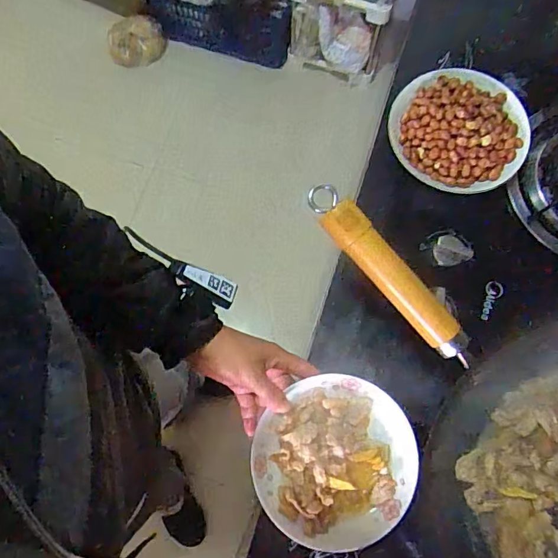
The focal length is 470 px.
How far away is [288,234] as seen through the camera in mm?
1777

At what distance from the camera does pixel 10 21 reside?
160.0cm

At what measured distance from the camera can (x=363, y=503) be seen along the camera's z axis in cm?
50.4

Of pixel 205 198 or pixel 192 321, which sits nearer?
pixel 192 321

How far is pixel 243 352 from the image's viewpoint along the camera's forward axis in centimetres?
49.4

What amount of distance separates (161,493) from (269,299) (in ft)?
2.85

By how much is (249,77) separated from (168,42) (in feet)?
0.89

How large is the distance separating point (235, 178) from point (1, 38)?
0.95 metres

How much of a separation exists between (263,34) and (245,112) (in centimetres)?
27.1

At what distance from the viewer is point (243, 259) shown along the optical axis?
1.80 m

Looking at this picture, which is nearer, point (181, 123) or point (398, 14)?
point (398, 14)

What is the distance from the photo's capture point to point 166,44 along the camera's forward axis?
1483 millimetres

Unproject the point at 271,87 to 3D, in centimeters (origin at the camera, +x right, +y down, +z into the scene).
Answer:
(-2.5, -63.9, 156.4)

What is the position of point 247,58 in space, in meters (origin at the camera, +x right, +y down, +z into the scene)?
(-0.101, -0.707, 1.506)

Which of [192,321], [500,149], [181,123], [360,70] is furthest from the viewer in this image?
[181,123]

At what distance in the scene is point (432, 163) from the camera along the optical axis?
1.949 feet

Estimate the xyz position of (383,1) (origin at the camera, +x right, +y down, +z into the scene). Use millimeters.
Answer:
(279, -742, 1255)

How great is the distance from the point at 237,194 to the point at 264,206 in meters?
0.11

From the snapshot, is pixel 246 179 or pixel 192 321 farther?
pixel 246 179

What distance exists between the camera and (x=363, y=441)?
1.713 feet

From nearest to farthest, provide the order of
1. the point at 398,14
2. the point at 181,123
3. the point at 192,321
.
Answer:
the point at 192,321 < the point at 398,14 < the point at 181,123

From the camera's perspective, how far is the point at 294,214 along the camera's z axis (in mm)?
1758

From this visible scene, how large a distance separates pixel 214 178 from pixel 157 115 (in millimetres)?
289
